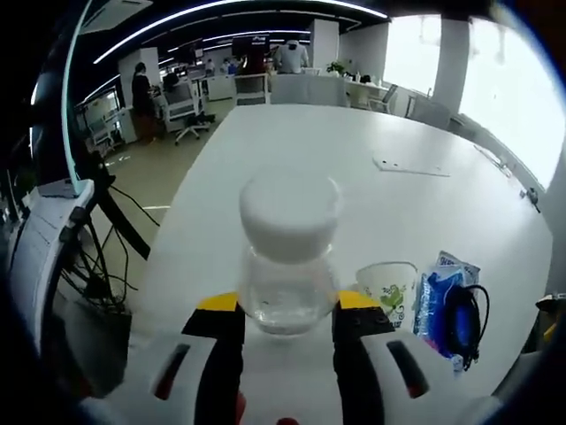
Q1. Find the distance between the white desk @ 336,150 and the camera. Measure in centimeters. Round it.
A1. 45

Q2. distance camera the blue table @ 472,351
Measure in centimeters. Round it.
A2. Not in frame

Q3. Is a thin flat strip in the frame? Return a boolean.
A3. True

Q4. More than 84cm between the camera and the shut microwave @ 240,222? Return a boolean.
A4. Not found

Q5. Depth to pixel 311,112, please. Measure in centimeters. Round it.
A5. 72

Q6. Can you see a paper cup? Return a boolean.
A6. True

